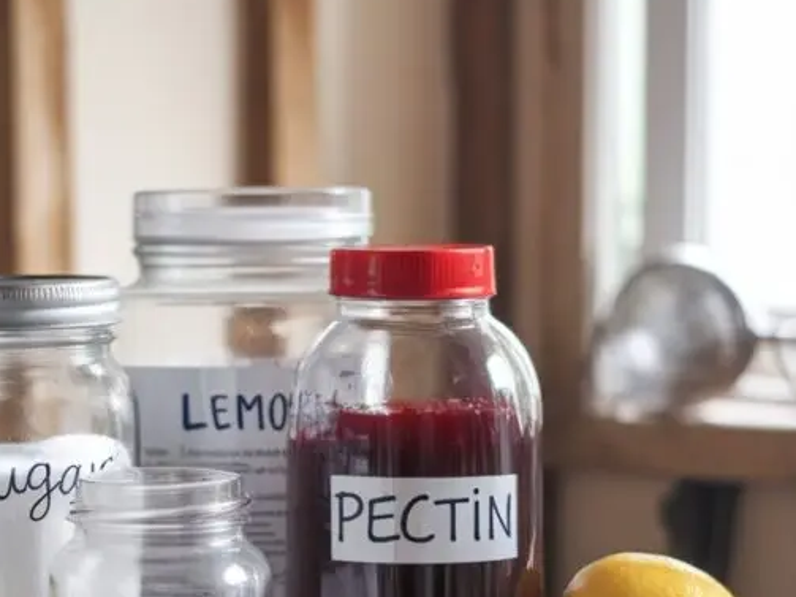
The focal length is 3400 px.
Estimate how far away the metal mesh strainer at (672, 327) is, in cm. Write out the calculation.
Opposite edges: (590, 342), (758, 341)
True size ≈ 9.4 cm
Size in the image = √((758 - 590)² + (342 - 341)²) = 168 px
Depth = focal length · true size / size in the image = 3400 · 9.4 / 168 = 190.2 cm
